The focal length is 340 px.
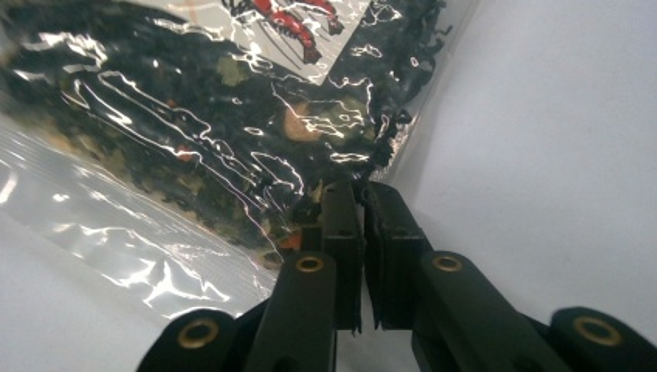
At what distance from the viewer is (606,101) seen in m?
0.13

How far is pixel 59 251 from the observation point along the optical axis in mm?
109

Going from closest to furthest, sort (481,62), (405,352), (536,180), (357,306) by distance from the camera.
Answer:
1. (357,306)
2. (405,352)
3. (536,180)
4. (481,62)

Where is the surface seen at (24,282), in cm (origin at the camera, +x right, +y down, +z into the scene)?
(-10.8, 3.4, 11.9)

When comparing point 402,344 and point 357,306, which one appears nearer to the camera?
point 357,306

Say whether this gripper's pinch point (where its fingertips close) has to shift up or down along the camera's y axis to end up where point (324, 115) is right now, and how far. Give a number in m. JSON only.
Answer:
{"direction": "up", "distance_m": 0.033}

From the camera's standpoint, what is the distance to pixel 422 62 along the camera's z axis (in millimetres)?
128

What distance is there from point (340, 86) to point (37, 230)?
111 mm

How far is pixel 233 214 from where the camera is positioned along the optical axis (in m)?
0.10

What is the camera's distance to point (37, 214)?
0.360 ft

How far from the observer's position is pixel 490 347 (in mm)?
48

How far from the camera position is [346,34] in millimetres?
130

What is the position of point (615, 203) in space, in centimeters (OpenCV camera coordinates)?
(9.8, 0.6, 11.4)

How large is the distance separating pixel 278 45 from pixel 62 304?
120 mm

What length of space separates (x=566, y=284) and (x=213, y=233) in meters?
0.11

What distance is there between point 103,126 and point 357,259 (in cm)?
9.9

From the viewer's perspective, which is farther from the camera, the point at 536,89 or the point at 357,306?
the point at 536,89

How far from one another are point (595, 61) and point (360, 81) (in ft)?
0.35

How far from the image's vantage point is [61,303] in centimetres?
11.4

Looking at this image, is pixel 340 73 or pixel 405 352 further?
pixel 340 73

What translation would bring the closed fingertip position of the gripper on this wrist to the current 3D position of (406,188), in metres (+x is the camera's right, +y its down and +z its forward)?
(0.019, -0.008, 0.004)

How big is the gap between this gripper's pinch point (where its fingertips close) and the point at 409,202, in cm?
2.2

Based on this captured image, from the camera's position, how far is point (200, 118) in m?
0.12

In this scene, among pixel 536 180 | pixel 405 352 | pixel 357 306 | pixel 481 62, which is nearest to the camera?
pixel 357 306

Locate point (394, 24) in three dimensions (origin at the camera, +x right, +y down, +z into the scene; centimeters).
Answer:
(2.6, -6.3, 12.9)

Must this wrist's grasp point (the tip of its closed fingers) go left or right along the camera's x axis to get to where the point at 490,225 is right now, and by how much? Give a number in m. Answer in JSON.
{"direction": "right", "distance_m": 0.047}

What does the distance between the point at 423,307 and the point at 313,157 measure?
0.06 meters
